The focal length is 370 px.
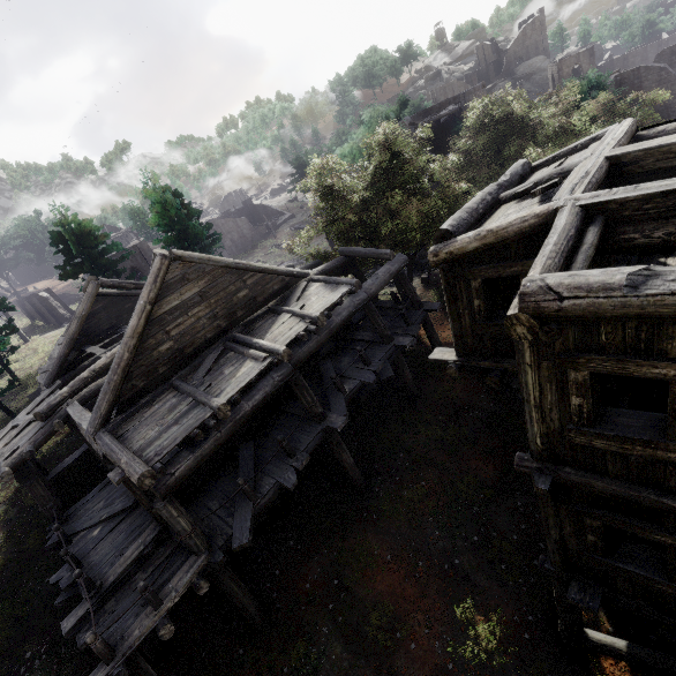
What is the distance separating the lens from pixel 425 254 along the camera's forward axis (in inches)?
1009

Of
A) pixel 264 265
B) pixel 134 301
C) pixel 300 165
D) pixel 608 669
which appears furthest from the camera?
pixel 300 165

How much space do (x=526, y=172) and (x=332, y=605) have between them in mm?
12516

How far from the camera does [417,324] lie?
14747 mm

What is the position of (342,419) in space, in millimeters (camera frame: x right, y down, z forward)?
(106, 2422, 11022)

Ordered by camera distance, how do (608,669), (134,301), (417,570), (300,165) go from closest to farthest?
(608,669), (417,570), (134,301), (300,165)

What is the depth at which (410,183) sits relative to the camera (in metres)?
18.2

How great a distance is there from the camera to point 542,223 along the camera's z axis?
5954mm

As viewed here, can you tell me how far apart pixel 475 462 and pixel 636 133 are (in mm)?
9644

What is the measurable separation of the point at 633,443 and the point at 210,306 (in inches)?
415

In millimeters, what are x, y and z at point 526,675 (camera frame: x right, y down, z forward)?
(4104, 7358, 8120)

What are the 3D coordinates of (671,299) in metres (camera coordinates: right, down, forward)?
(3.10, -0.36, 3.50)

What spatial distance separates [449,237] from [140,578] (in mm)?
10905

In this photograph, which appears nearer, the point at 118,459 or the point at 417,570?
the point at 118,459

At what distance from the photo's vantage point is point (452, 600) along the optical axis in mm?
9512

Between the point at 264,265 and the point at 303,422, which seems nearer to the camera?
the point at 303,422

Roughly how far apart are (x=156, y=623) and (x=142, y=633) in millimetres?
287

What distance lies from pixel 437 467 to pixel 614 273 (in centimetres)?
978

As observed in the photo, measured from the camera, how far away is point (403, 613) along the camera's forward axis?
956 cm

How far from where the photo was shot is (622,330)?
157 inches

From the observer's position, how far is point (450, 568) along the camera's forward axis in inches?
396

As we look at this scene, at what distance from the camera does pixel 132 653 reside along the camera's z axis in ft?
25.2

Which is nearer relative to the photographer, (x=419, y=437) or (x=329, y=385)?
(x=329, y=385)
